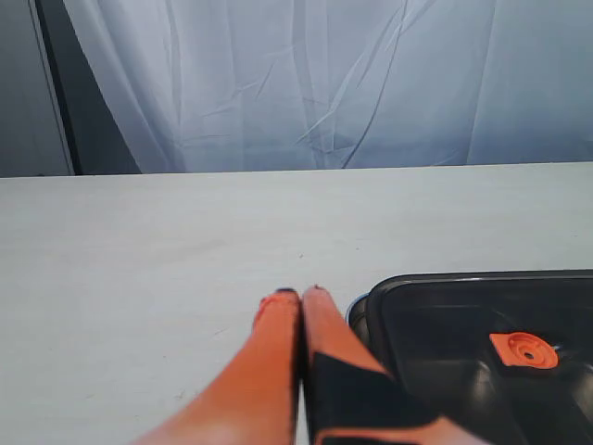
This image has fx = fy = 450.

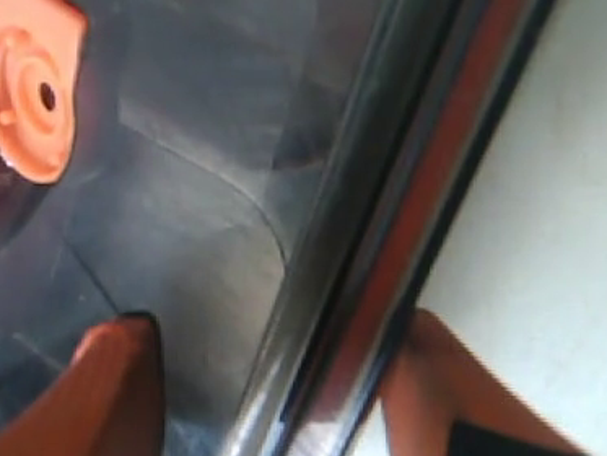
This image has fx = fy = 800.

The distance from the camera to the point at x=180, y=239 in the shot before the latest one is 51.7cm.
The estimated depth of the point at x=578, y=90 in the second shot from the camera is 16.7cm.
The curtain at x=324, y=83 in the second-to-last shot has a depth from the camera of 73.5cm.
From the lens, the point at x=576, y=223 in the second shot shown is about 17.4cm away.
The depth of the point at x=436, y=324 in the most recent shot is 11.3cm.
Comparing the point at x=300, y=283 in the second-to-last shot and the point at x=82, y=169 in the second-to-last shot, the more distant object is the point at x=82, y=169 in the second-to-last shot.
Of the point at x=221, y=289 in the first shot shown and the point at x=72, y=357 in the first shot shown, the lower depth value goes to the point at x=72, y=357 in the first shot shown.
